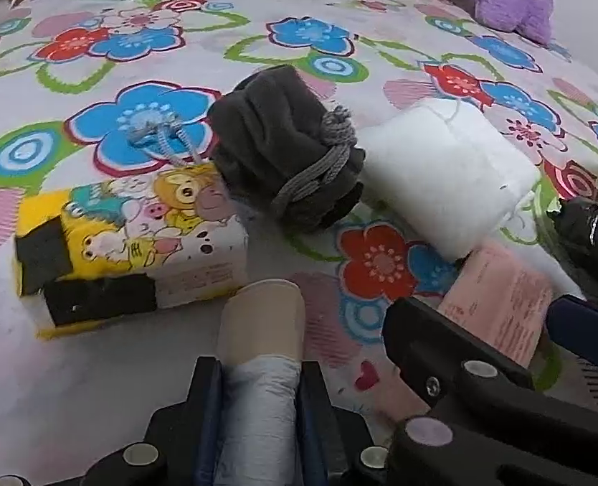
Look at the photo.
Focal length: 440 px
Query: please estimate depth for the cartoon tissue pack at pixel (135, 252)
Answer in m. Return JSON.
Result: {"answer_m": 0.125}
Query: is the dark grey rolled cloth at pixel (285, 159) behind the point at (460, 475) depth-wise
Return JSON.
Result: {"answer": true}
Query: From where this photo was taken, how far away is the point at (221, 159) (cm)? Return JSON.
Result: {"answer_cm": 16.3}
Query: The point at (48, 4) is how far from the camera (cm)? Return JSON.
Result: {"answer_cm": 36.7}
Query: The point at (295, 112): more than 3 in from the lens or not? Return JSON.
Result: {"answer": true}
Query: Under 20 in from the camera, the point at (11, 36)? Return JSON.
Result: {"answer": true}
